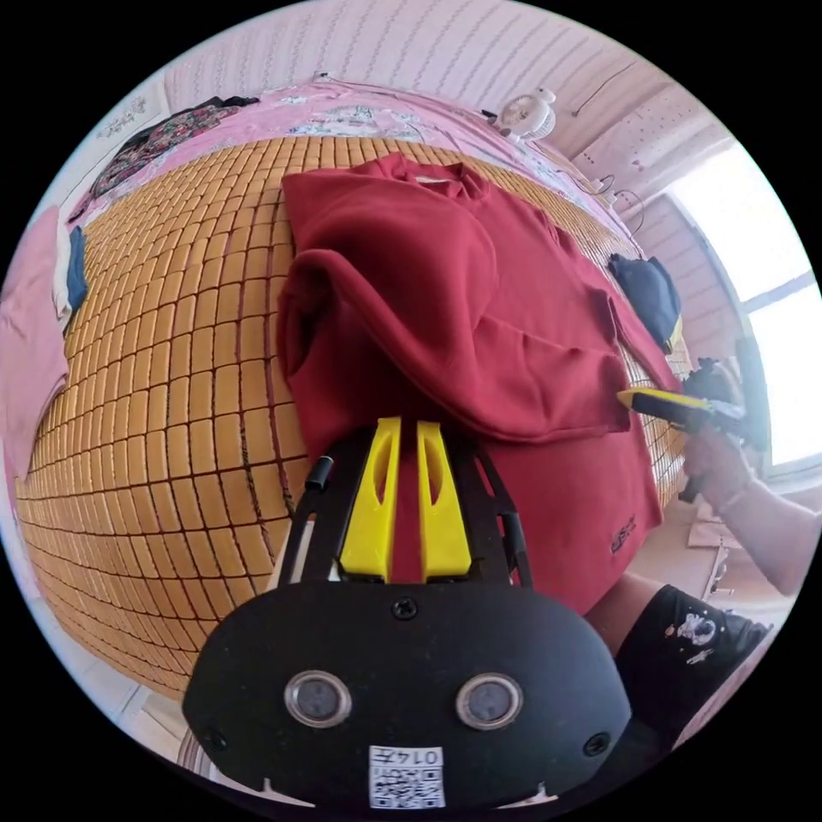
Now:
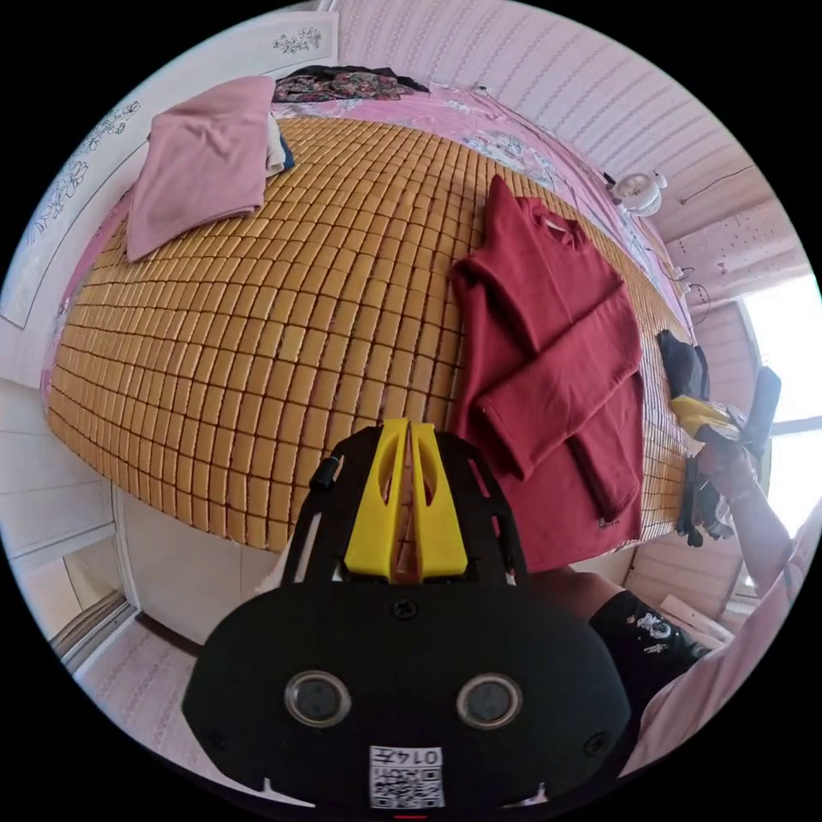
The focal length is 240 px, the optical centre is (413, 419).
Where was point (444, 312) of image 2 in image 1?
[277, 422]
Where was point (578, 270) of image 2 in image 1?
[485, 223]
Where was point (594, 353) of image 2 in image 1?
[550, 338]
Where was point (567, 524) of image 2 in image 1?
[575, 582]
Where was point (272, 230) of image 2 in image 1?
[79, 397]
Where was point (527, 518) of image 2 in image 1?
hidden
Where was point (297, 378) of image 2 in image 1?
[169, 593]
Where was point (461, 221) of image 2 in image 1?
[277, 237]
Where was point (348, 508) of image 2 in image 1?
on the gripper
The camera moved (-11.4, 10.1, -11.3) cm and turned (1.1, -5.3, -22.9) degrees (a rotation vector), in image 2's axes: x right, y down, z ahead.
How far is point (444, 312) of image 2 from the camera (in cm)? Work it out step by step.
Match in image 1: (277, 422)
Lens distortion: too large to triangulate
Depth by eye ≈ 27.6 cm
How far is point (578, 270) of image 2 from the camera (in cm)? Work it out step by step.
Match in image 1: (485, 223)
Lens distortion: too large to triangulate
Depth by eye ≈ 36.1 cm
